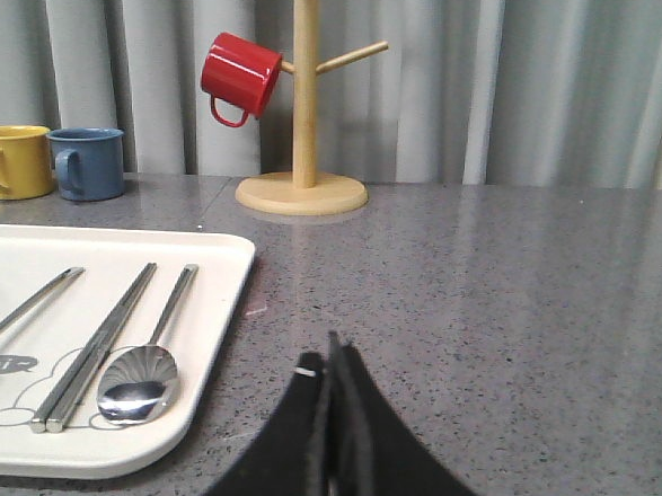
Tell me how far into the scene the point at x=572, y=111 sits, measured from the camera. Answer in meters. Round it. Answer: approximately 0.69 m
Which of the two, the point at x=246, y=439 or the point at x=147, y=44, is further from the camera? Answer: the point at x=147, y=44
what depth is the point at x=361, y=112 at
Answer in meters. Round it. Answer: approximately 0.70 m
